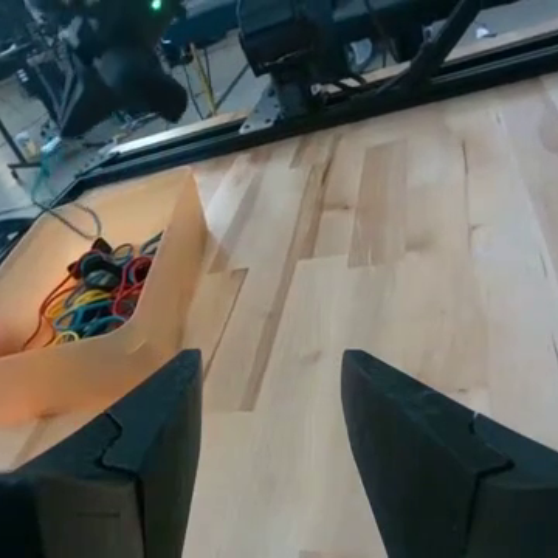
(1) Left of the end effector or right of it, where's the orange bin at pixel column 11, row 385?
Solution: Left
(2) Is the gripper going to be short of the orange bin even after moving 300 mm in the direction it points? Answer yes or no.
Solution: No
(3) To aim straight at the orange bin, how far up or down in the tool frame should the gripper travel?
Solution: 132 mm down
